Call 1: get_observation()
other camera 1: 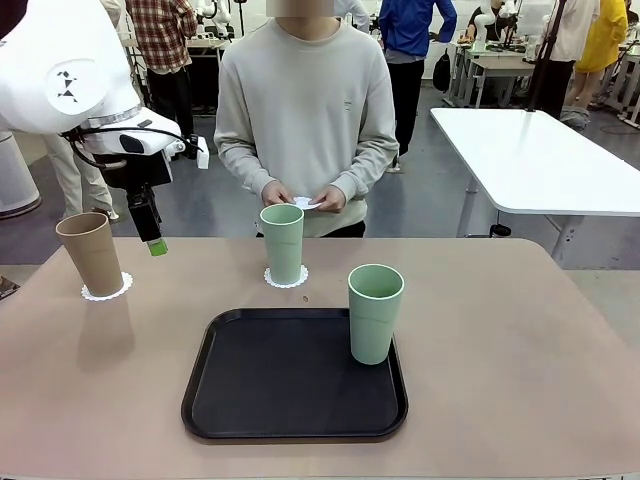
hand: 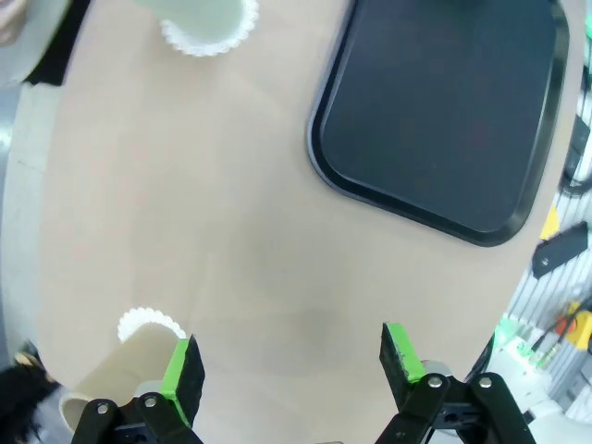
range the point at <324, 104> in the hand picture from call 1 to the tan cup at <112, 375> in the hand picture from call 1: 30.9 cm.
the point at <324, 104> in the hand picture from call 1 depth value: 29.7 cm.
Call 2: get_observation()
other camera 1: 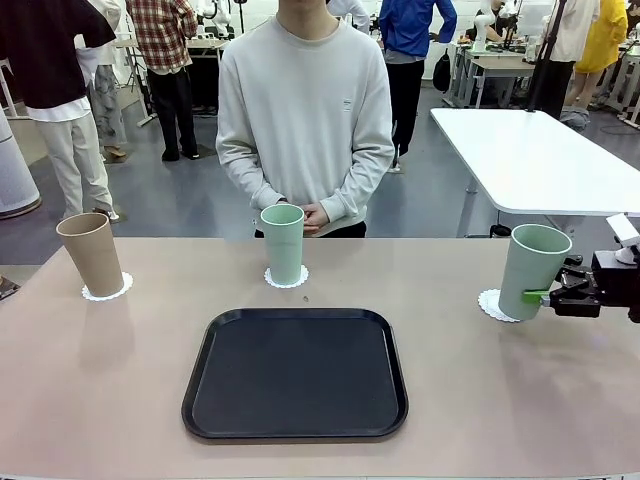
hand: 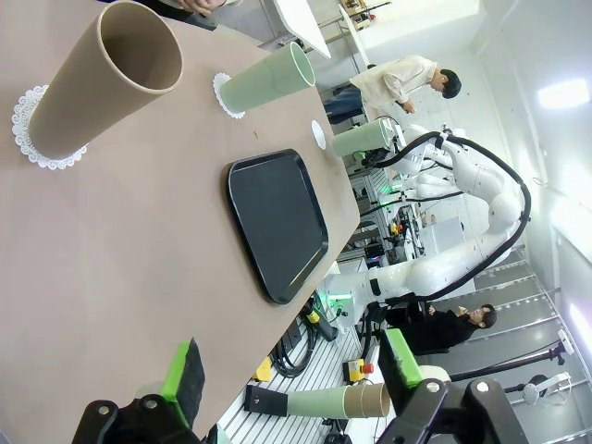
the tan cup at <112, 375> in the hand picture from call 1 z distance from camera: 24.0 cm.
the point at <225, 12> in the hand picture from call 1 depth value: 24.4 cm.
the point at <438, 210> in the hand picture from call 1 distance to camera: 32.1 cm.
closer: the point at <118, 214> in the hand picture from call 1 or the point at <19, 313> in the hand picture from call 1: The point at <118, 214> in the hand picture from call 1.
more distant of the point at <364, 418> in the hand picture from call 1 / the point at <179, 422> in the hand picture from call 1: The point at <364, 418> in the hand picture from call 1.
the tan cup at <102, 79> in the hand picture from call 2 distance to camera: 18.3 cm.
